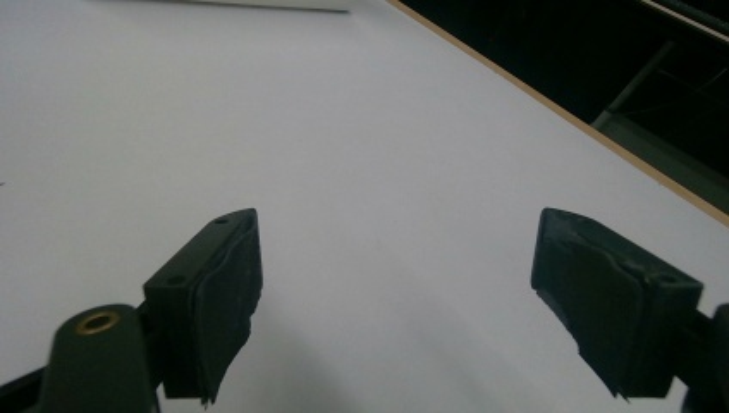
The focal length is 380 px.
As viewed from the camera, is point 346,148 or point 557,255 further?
point 346,148

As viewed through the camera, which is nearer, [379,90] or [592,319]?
[592,319]

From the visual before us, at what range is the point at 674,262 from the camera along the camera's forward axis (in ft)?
0.843

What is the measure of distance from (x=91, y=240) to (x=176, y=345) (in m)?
0.105

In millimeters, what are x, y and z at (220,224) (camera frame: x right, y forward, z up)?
(-32, 83, -4)

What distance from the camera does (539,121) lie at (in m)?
0.365

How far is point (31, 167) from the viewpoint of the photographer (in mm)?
152

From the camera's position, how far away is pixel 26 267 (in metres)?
0.125

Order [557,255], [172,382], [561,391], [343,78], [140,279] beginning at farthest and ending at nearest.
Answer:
[343,78]
[561,391]
[140,279]
[557,255]
[172,382]

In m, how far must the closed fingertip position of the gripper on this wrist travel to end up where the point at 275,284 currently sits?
0.063

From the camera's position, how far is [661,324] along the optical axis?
65mm

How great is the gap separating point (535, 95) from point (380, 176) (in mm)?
355

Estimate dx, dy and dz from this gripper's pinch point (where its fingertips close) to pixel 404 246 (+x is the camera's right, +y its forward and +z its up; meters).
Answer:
(0.012, 0.075, -0.014)

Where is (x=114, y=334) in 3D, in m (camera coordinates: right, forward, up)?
(-0.037, 0.055, -0.019)

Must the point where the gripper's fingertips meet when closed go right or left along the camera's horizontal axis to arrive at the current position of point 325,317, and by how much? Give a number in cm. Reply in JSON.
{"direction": "left", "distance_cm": 2.4}

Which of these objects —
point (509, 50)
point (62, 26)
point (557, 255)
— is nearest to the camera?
point (557, 255)

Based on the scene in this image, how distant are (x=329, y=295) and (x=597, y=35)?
1.717m

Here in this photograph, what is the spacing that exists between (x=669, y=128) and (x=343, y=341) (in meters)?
1.875

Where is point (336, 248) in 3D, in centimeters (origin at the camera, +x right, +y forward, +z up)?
(-1.3, 17.3, -2.0)

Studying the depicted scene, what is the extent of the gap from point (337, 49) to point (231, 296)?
0.303 metres

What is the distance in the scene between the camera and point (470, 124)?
0.310m

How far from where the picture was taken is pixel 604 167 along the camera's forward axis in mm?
336

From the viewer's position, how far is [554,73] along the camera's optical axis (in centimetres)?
155.1

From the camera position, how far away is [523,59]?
5.082 feet

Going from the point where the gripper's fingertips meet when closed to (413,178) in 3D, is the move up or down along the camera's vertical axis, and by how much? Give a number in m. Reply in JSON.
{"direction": "up", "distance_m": 0.024}

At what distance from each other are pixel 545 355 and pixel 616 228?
0.149 meters

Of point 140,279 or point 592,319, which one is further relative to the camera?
point 140,279
